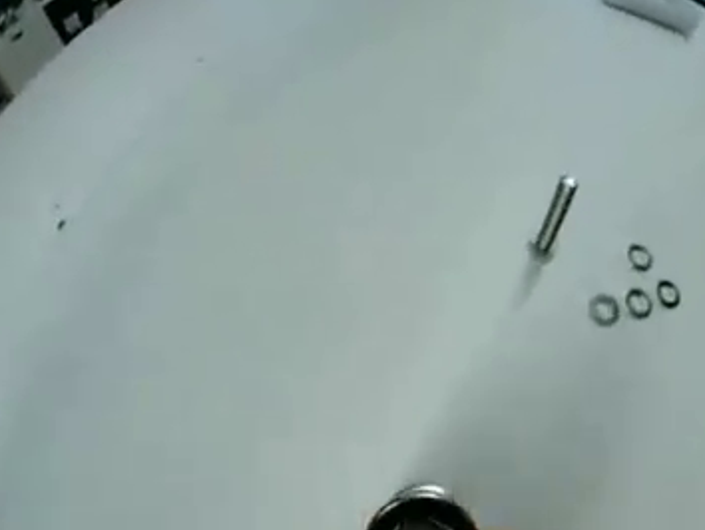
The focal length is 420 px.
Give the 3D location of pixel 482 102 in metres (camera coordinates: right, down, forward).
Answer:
(0.096, -0.132, 0.305)

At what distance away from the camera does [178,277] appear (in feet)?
0.877

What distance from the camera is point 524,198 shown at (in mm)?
252

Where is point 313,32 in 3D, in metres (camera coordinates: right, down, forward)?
(-0.049, -0.250, 0.403)

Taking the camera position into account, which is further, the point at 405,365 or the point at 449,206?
the point at 449,206

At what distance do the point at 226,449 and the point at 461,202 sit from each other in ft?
0.657

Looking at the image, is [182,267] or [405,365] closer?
[405,365]

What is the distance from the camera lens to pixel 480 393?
197 mm

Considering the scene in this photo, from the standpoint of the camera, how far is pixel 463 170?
0.271 meters

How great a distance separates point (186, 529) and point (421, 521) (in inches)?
5.95

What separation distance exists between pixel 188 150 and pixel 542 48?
332 mm

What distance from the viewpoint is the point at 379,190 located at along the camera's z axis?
0.892ft

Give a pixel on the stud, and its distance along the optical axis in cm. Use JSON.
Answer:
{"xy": [552, 216], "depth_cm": 20.3}

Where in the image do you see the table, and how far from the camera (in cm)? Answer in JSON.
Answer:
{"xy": [210, 267], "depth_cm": 26.6}

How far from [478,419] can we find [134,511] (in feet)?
0.682

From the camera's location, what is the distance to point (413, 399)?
0.202 metres

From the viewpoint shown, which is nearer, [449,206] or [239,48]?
[449,206]

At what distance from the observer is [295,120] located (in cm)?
32.4

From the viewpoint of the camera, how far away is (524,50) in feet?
1.120
